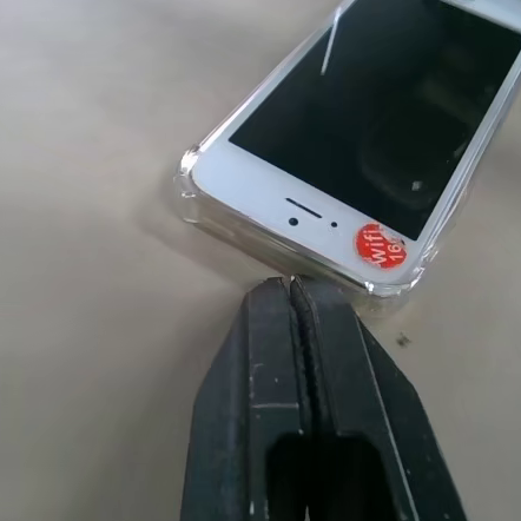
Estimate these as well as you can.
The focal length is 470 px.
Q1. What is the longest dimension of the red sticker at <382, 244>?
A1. About 1.2 cm

